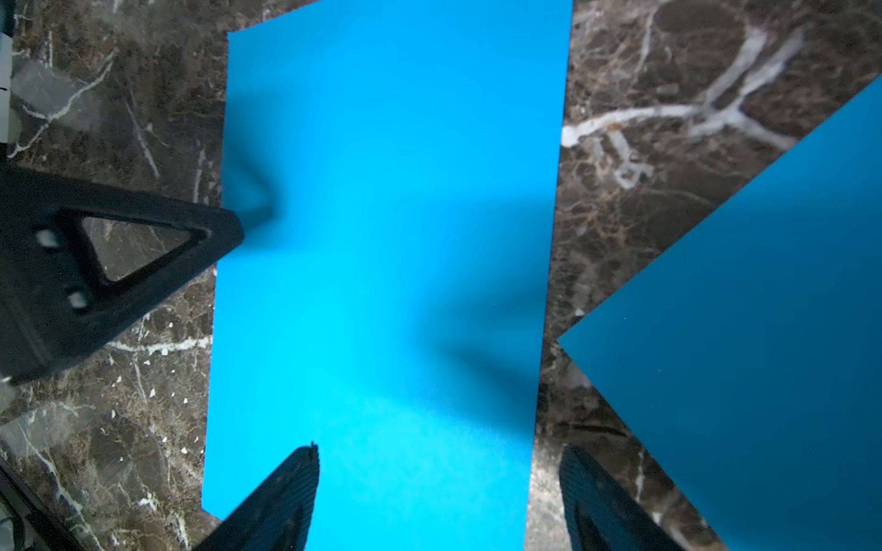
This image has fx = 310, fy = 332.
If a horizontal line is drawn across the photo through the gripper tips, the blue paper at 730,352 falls above it.
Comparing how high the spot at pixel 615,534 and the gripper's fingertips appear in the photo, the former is lower.
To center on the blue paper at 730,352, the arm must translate right.
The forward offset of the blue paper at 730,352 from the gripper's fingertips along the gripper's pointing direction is 16 millimeters.
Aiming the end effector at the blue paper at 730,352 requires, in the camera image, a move up.
